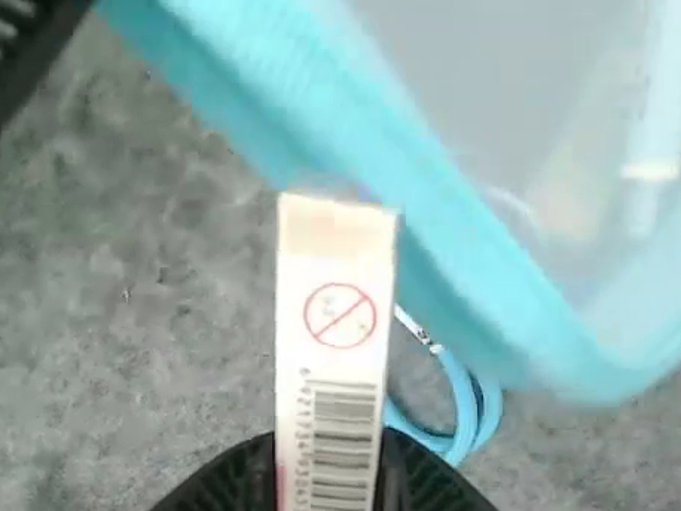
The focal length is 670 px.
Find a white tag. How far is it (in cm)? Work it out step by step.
Pixel: (332, 367)
Endpoints: (275, 370), (385, 373)
Span in the image = √((385 - 275)² + (373 - 370)²) = 110 px
True span ≈ 1.7 cm
Depth = focal length × true span / span in the image = 670 × 1.7 / 110 = 10.4 cm
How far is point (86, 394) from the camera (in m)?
0.200
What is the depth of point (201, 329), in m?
0.193
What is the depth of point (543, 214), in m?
0.177
